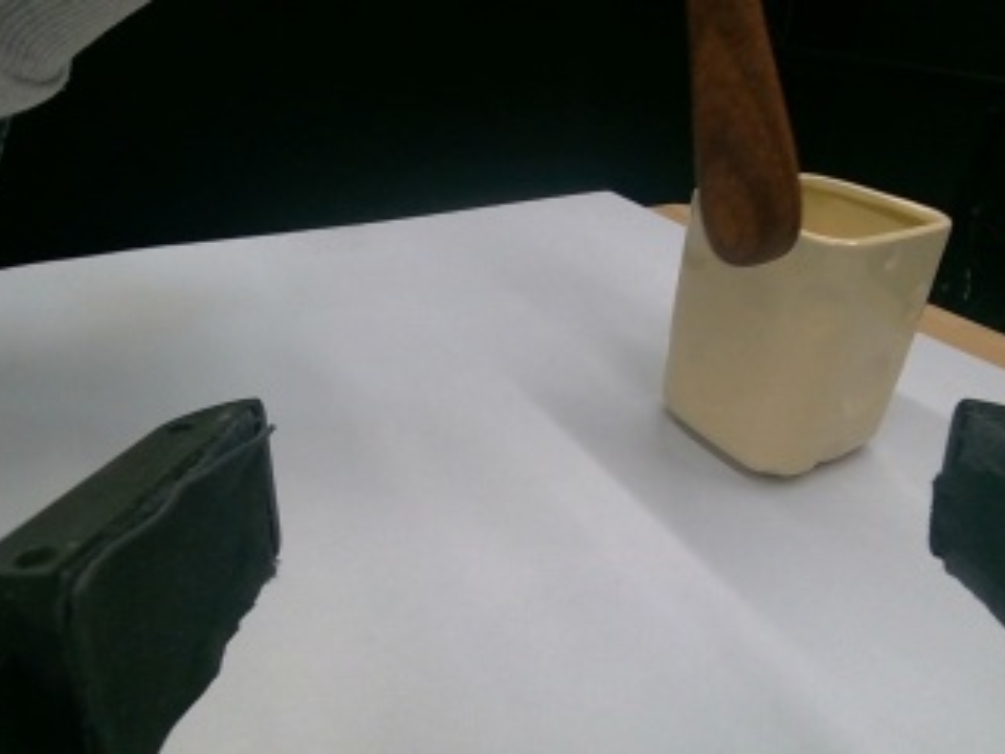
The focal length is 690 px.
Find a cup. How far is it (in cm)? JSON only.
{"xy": [793, 328], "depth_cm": 25.3}
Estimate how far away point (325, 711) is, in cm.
19.5
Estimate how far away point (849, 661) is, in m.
0.219
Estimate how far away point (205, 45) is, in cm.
70.6
